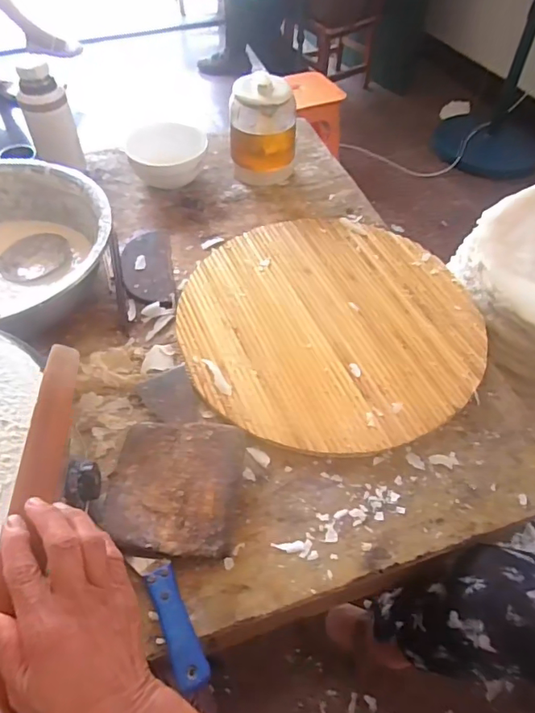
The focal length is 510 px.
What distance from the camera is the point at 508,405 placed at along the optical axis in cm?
67.5

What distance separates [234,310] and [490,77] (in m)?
1.901

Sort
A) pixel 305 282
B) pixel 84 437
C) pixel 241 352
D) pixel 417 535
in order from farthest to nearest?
pixel 305 282
pixel 241 352
pixel 84 437
pixel 417 535

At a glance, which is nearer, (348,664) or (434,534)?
(434,534)

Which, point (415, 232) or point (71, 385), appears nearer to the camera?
point (71, 385)

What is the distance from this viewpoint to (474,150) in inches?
70.58

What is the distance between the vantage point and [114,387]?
2.213ft

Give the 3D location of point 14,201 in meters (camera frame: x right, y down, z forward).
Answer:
(-0.426, -0.261, 0.863)

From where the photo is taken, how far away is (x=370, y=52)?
210.7 centimetres

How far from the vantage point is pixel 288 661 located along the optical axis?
0.891 metres

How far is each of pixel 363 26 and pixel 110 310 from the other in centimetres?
191.4

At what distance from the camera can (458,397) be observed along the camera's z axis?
2.196 ft

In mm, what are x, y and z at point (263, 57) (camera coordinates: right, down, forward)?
(-19, -1271, 2175)

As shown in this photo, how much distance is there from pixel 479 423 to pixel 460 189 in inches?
52.30

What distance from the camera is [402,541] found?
0.568 m

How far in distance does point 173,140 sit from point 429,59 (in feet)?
5.172

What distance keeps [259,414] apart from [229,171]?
1.891 feet

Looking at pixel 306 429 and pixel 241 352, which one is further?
pixel 241 352

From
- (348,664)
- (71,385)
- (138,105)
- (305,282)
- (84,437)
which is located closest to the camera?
(71,385)

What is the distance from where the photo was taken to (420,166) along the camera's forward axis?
2037mm

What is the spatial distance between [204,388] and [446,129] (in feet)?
6.300

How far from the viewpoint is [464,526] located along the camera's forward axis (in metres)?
0.579

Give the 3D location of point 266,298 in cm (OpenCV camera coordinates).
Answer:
(-0.2, -8.9, 78.1)
